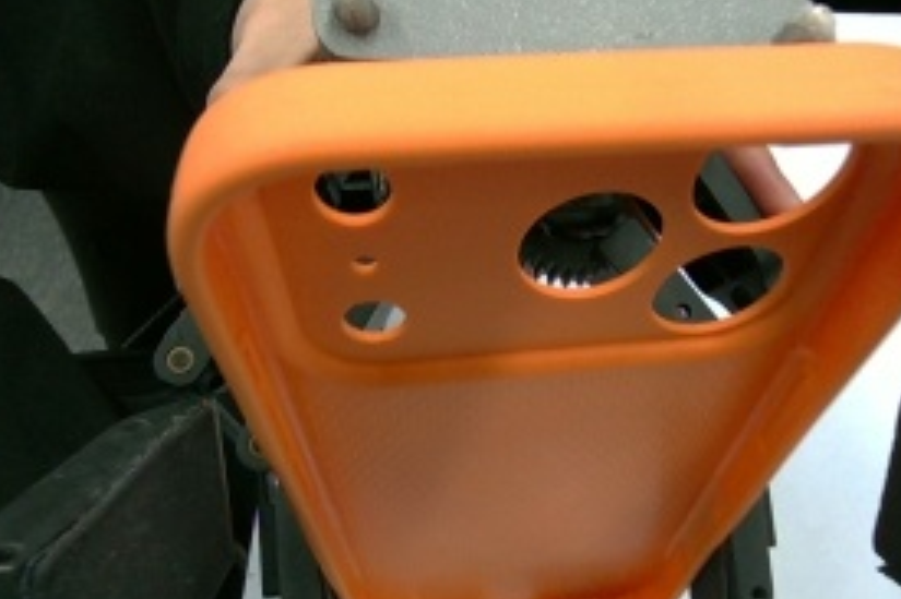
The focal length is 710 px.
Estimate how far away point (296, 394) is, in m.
0.088
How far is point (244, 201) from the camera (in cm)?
6.4
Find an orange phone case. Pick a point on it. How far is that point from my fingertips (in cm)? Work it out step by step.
Where the fingertips would meet: at (546, 420), depth ≈ 11.2 cm
Orange phone case: at (529, 446), depth ≈ 10.5 cm
Ahead = object depth − fingertip depth = 10.5 − 11.2 = -0.7 cm
Right of the fingertips ≈ -0.3 cm
Down from the fingertips ≈ 0.4 cm
Distance = √(ahead² + right² + down²) = √((-0.7)² + (-0.3)² + 0.4²) = 0.9 cm
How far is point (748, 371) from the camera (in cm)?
9.5
